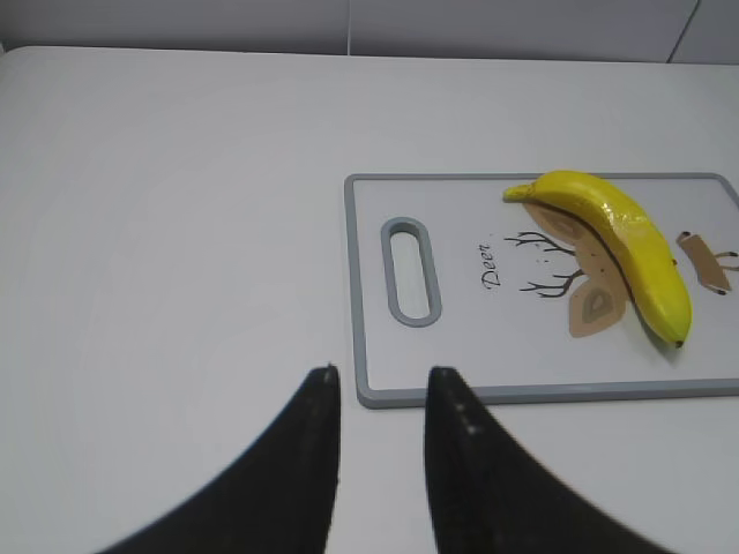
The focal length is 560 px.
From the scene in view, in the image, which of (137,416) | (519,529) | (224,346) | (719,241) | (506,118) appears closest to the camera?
(519,529)

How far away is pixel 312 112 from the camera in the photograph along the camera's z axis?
23.06 inches

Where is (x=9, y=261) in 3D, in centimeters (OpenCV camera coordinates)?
(-27.7, 0.0, 43.7)

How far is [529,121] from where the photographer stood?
0.592m

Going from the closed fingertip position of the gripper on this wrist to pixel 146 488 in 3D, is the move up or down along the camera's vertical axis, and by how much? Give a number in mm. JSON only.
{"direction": "down", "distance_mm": 100}

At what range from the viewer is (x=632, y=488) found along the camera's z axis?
0.347 metres

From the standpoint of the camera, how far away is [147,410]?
0.364 metres

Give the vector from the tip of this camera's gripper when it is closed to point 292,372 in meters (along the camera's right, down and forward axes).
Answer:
(-0.057, 0.043, 0.267)

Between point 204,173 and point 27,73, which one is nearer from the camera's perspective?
point 204,173

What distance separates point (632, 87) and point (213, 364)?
54.5 cm

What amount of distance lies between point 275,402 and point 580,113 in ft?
1.457

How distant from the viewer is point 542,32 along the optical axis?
671 mm

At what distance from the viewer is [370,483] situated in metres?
0.341

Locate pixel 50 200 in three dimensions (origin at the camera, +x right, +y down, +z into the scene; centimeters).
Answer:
(-27.2, -5.1, 48.2)

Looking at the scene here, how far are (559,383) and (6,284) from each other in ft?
1.328

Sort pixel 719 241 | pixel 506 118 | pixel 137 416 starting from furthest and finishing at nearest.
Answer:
1. pixel 506 118
2. pixel 719 241
3. pixel 137 416

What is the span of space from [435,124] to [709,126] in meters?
0.289

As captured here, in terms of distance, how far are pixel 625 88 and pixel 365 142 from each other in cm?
31.3

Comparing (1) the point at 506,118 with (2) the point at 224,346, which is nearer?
(2) the point at 224,346

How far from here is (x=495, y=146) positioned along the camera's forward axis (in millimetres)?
562

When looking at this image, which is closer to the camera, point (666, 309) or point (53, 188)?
point (666, 309)

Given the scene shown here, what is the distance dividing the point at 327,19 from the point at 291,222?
29.4 centimetres

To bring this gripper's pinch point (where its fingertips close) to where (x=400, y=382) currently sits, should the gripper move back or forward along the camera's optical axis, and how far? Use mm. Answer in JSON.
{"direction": "forward", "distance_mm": 261}

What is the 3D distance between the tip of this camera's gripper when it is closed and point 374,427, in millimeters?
255

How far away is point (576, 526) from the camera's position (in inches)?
2.59

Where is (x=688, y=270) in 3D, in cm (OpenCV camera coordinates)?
(25.5, 0.8, 46.1)

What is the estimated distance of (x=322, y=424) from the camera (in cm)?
9.3
